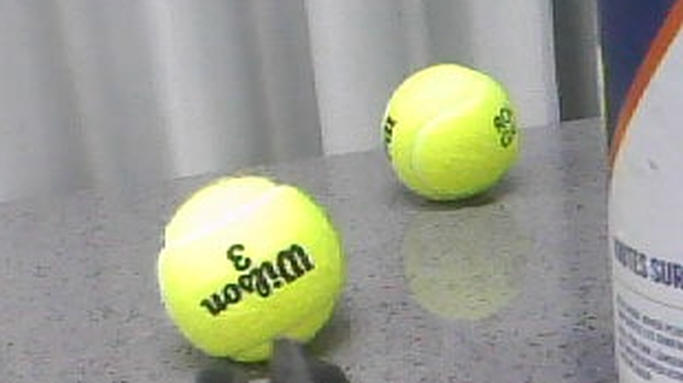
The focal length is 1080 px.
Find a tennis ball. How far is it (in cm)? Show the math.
Location: (247, 269)
Endpoints: (163, 305), (334, 228)
Apparent size = √((334 - 163)² + (305 - 228)²) = 188 px
Real size ≈ 6.7 cm
Depth = focal length · real size / apparent size = 1080 · 6.7 / 188 = 38.5 cm
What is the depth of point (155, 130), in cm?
68.3
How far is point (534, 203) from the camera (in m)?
0.53
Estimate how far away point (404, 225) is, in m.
0.53
